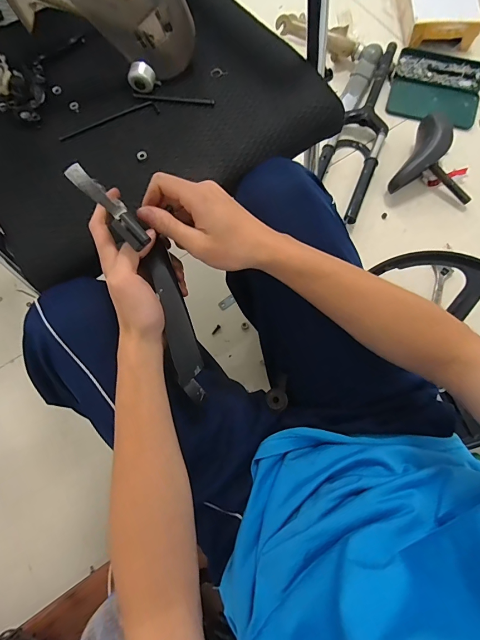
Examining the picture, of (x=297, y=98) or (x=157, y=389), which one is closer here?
(x=157, y=389)

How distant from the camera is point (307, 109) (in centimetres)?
46.2

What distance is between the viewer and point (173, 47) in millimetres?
472

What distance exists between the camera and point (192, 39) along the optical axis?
46.6 centimetres

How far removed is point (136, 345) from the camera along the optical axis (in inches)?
12.18

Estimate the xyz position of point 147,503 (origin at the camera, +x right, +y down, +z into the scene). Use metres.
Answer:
(-0.078, 0.155, 0.295)

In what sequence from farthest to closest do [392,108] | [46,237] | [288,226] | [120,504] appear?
[392,108] → [46,237] → [288,226] → [120,504]

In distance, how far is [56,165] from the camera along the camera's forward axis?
1.447 ft

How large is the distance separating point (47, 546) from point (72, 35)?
946 millimetres

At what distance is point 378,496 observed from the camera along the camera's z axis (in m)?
0.351

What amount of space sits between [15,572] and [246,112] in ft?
3.135

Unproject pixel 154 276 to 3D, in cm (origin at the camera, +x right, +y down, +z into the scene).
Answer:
(-8.2, -4.1, 33.6)

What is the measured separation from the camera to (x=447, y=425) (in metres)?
0.430

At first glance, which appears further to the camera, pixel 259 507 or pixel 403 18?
pixel 403 18

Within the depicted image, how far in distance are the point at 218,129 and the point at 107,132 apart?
0.480 feet

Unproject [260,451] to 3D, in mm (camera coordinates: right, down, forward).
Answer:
(24, 154, 410)

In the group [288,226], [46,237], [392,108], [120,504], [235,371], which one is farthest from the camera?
[392,108]

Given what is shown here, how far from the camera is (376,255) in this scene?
2.996ft

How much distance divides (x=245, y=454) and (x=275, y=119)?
42.4cm

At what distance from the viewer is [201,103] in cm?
46.8

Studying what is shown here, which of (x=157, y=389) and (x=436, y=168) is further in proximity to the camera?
(x=436, y=168)

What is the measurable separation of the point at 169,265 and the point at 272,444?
0.238 meters

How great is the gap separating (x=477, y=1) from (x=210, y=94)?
1.115m
